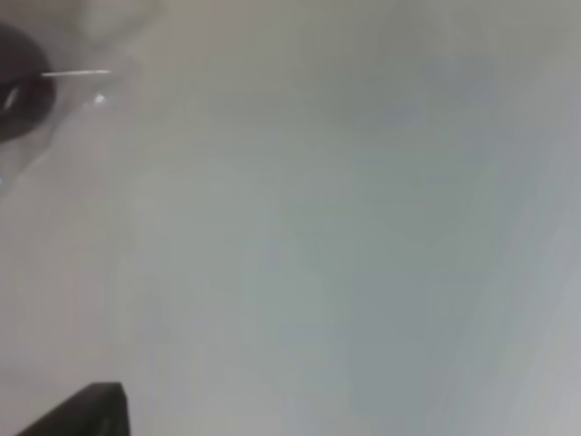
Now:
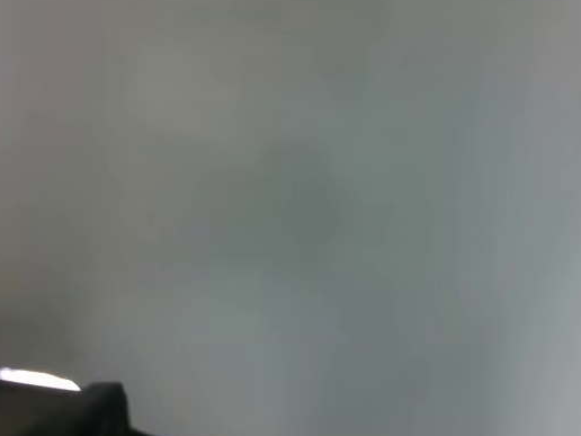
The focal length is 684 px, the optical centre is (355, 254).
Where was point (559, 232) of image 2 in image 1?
out of view
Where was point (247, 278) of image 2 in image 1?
out of view
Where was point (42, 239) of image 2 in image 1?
out of view
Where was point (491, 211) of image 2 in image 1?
out of view
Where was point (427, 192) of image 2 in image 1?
out of view
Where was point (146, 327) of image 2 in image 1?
out of view
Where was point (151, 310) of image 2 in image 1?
out of view
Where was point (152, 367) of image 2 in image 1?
out of view
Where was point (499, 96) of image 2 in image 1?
out of view
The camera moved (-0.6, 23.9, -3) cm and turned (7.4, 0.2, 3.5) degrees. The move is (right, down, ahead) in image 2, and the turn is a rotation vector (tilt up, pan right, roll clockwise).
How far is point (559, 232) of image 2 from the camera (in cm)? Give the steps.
Match in image 1: out of view, so can't triangulate
Estimated depth: about 32.7 cm
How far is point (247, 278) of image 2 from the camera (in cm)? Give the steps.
Match in image 1: out of view, so can't triangulate
Estimated depth: about 34.0 cm
